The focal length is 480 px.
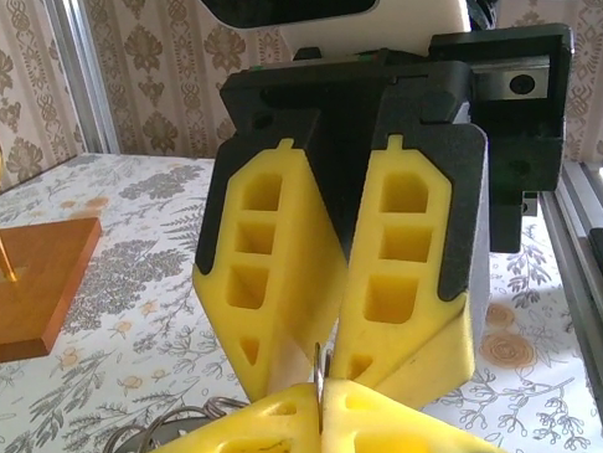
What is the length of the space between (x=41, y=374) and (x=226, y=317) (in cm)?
31.5

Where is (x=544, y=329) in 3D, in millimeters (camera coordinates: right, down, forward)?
(186, 79, 364)

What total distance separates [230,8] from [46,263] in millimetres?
426

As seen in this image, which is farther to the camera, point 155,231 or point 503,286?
point 155,231

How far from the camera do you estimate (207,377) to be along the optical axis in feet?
1.13

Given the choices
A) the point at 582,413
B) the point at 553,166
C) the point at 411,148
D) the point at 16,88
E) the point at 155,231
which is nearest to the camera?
the point at 411,148

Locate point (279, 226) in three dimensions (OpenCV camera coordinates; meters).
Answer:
(-0.005, 0.000, 0.115)

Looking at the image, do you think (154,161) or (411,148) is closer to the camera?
(411,148)

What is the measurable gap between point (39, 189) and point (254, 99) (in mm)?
658

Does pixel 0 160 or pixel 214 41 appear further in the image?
pixel 214 41

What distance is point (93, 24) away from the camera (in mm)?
776

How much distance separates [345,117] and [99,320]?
0.35m

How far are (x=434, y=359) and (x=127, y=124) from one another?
847 millimetres

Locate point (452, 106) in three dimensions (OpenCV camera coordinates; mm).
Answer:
(35, -28, 110)

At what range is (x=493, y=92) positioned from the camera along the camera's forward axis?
4.93 inches

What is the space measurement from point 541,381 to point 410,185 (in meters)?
0.28

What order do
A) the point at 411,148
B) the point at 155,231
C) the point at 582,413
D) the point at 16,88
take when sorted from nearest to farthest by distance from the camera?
the point at 411,148 < the point at 582,413 < the point at 155,231 < the point at 16,88

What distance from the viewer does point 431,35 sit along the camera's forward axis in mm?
130

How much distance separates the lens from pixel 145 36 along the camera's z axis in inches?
29.87

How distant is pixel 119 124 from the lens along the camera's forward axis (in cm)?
85.3

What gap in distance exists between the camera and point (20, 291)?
1.404 ft

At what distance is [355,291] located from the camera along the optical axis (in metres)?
0.10

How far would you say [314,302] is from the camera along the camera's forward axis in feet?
0.41
